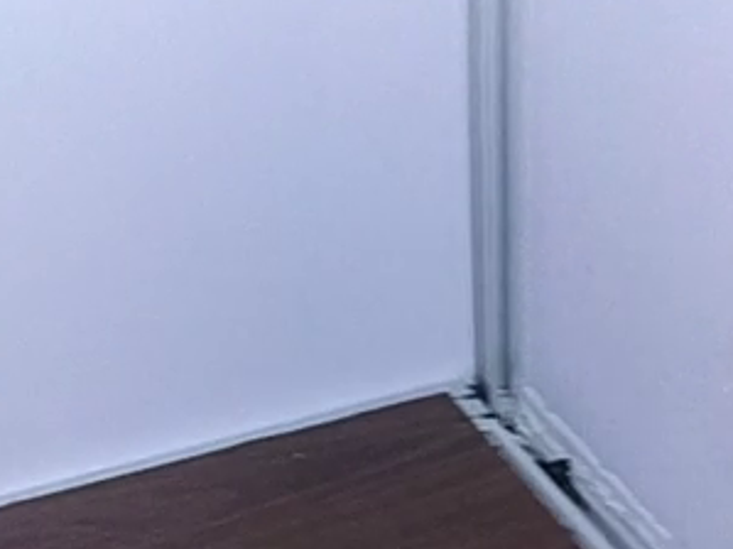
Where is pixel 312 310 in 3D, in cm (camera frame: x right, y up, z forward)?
(-3.7, -2.4, 57.8)

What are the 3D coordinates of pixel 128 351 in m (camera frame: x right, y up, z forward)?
(-0.160, -0.048, 0.544)

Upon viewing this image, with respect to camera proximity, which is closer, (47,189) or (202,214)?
(47,189)

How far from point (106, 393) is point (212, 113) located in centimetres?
19.7

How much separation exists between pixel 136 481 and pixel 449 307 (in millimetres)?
256

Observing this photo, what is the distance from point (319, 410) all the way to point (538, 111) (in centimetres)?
26.3

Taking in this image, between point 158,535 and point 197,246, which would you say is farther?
point 197,246

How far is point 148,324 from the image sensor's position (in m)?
0.54

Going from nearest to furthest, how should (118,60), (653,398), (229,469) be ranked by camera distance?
(653,398)
(118,60)
(229,469)

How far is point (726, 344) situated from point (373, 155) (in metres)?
0.27

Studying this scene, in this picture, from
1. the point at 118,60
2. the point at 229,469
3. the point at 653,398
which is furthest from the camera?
the point at 229,469

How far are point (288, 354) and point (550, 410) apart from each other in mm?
191

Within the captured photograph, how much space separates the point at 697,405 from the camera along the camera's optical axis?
0.41 m

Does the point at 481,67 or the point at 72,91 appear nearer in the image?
the point at 72,91

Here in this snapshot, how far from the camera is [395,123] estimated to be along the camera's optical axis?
0.55 m

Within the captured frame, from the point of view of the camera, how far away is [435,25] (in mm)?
536

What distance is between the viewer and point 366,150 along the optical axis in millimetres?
552

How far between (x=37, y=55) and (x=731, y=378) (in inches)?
16.93

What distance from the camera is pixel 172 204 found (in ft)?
1.72

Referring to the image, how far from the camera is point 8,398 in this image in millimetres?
526

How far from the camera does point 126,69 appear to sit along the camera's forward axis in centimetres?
48.8

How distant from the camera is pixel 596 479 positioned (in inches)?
20.38

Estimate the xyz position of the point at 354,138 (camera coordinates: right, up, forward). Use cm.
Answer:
(-0.9, 8.9, 54.7)
